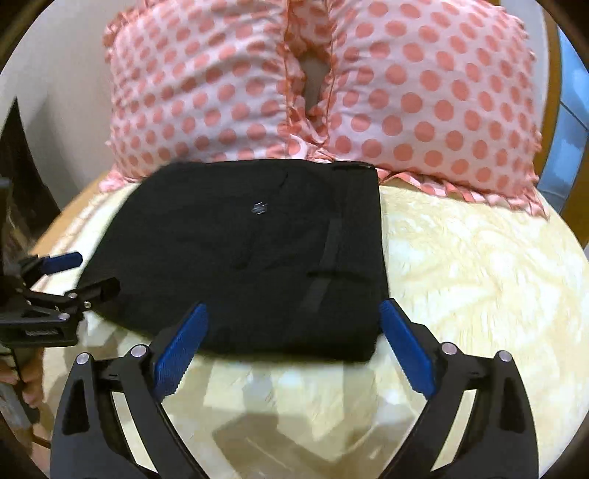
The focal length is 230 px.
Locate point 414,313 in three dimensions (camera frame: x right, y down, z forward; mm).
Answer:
(92, 56, 150)

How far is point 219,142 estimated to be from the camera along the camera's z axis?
1.044 ft

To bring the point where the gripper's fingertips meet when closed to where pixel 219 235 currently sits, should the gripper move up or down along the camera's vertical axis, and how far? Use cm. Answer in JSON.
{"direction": "up", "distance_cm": 4.1}

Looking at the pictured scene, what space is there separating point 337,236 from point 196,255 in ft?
0.377

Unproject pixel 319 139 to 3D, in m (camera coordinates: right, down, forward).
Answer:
(0.039, -0.154, 0.320)

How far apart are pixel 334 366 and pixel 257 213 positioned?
13.7 cm

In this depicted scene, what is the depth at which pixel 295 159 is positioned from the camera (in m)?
0.254

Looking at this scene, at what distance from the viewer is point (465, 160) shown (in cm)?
21.0

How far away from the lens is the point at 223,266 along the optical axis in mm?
165

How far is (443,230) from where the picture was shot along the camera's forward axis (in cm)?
20.3

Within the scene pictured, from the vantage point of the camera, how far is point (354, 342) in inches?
4.40

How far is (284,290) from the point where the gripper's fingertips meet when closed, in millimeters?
14

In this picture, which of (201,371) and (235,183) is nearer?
(201,371)

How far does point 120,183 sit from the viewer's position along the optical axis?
0.373 meters

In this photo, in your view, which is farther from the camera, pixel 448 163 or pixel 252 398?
pixel 448 163

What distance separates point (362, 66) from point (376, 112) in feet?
0.200

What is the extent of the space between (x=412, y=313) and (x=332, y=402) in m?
0.089

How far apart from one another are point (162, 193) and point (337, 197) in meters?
0.204

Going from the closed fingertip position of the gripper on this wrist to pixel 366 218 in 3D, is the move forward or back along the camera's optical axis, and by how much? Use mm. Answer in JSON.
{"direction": "forward", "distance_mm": 45}

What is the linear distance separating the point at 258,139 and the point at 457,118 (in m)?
0.276

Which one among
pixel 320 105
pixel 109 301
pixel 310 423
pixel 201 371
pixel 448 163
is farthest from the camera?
pixel 320 105

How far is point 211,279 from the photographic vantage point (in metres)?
0.158

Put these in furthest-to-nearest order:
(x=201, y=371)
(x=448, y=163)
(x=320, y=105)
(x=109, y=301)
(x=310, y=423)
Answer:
(x=320, y=105) > (x=448, y=163) > (x=109, y=301) > (x=201, y=371) > (x=310, y=423)

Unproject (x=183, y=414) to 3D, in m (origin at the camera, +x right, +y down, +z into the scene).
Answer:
(-0.075, 0.118, 0.106)

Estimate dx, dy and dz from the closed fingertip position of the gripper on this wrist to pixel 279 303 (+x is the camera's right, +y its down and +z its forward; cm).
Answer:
(-1.0, 0.2, 0.5)

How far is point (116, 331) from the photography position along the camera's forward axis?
0.468 feet

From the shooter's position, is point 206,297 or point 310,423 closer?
point 310,423
